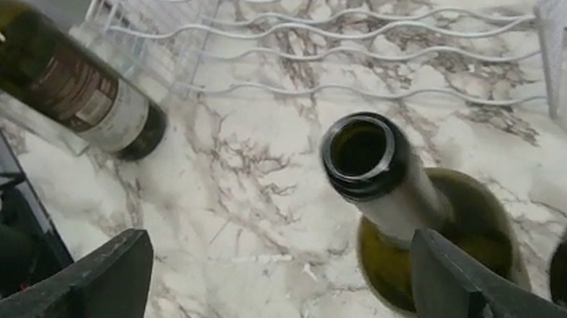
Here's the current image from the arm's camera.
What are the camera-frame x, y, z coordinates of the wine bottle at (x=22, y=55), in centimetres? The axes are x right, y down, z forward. (-22.6, -9.0, 47.1)
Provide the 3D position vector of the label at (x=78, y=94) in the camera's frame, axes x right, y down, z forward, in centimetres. (-19.8, -6.4, 51.8)
